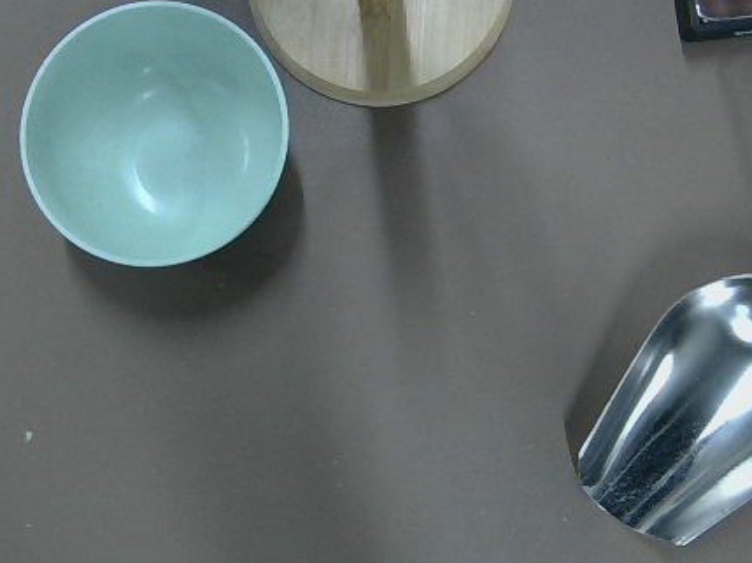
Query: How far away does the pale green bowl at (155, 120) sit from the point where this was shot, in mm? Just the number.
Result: 447
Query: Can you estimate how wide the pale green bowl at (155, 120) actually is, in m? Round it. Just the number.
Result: 0.13
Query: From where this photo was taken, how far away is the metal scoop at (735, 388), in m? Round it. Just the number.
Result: 0.41
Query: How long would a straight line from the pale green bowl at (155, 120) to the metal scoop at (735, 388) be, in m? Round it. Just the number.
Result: 0.34
